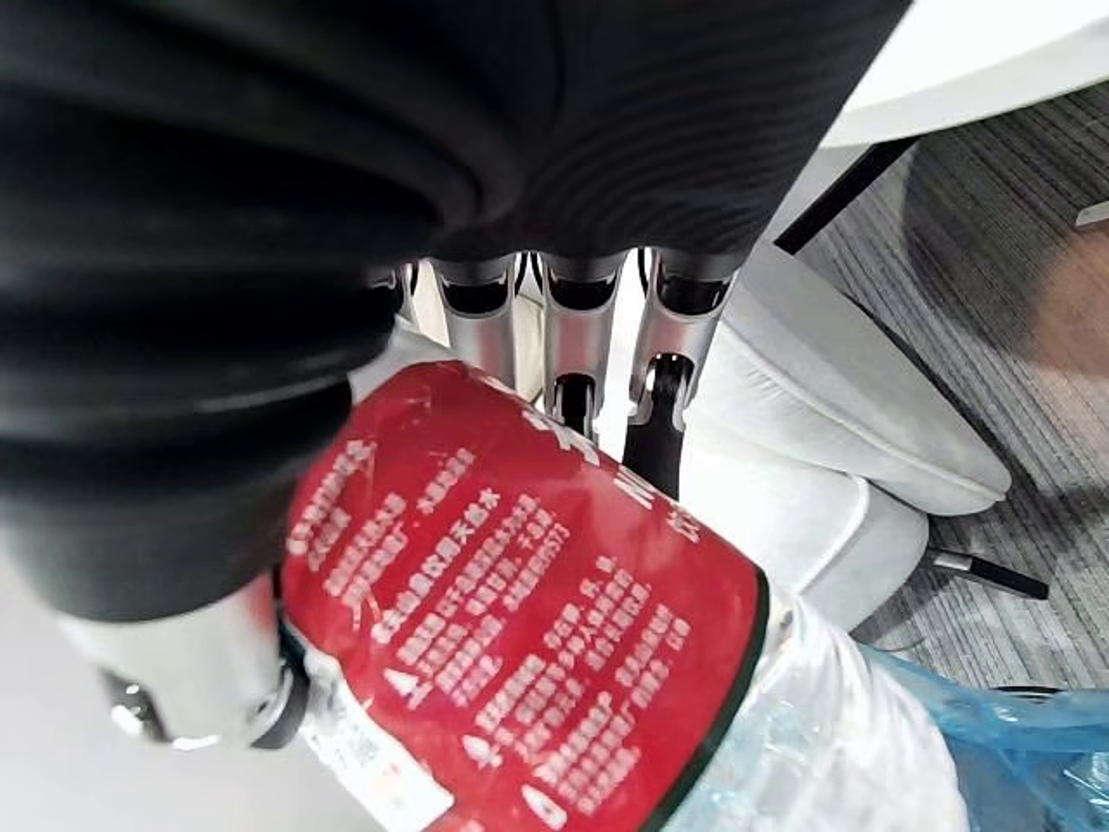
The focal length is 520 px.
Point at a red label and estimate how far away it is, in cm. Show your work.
Position in the image: (525, 614)
Edge pixels: (406, 748), (611, 461)
Size in the image = sqrt((611 - 406)^2 + (748 - 461)^2) = 353 px
Actual size ≈ 5.3 cm
Distance = focal length * actual size / size in the image = 520 * 5.3 / 353 = 7.8 cm
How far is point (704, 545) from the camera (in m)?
0.088
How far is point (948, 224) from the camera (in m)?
0.709
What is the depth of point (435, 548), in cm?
7.7
